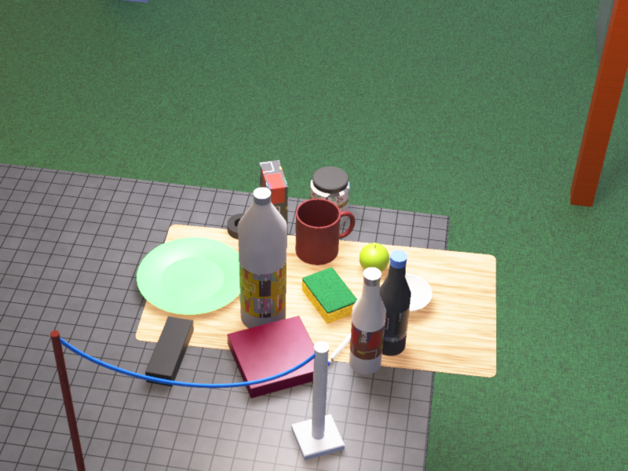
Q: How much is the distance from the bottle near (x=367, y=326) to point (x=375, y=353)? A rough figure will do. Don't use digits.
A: eight centimetres
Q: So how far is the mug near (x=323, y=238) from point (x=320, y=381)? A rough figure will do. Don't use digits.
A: forty-six centimetres
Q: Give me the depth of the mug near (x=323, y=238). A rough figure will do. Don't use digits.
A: two hundred twenty-four centimetres
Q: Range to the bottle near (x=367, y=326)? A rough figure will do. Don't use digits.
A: one hundred ninety-nine centimetres
